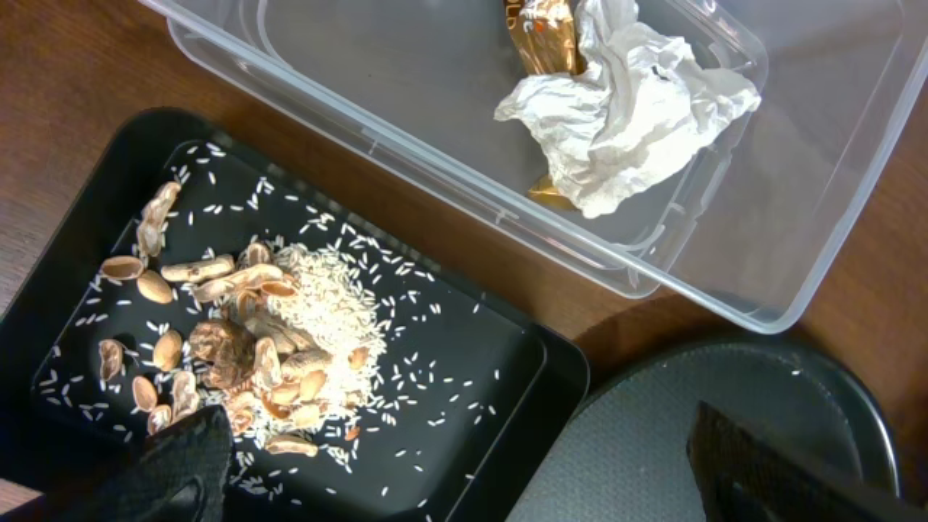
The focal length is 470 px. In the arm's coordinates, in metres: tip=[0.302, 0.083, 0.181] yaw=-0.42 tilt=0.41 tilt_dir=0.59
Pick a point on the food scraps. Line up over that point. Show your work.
Food scraps: at (268, 355)
Where the gripper would land: (392, 284)
Gap right in the image ≈ -0.069 m
Gap up in the image ≈ -0.035 m
Image right, in the arm's axes = (cos(yaw), sin(yaw)) = (cos(-0.42), sin(-0.42)) = (0.913, -0.408)
Image up, in the arm's axes = (-sin(yaw), cos(yaw)) = (0.408, 0.913)
Move = gap right * image right + gap up * image up = -0.069 * (0.913, -0.408) + (-0.035) * (0.408, 0.913) = (-0.077, -0.004) m
Goal = tip + move = (0.302, 0.083) + (-0.077, -0.004) = (0.225, 0.079) m
Length of the move = sqrt((-0.077)^2 + (-0.004)^2) = 0.077 m
Already lined up (within 0.02 m)? 0.077 >= 0.02, so no
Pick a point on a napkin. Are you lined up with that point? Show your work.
Napkin: at (631, 108)
Where the gripper would land: (392, 284)
Gap right in the image ≈ 0.120 m
Gap up in the image ≈ 0.097 m
Image right, in the arm's axes = (cos(yaw), sin(yaw)) = (cos(-0.42), sin(-0.42)) = (0.913, -0.408)
Image up, in the arm's axes = (-sin(yaw), cos(yaw)) = (0.408, 0.913)
Move = gap right * image right + gap up * image up = 0.120 * (0.913, -0.408) + 0.097 * (0.408, 0.913) = (0.149, 0.040) m
Goal = tip + move = (0.302, 0.083) + (0.149, 0.040) = (0.451, 0.123) m
Length of the move = sqrt(0.149^2 + 0.040^2) = 0.154 m
Lined up (within 0.02 m)? 0.154 >= 0.02, so no
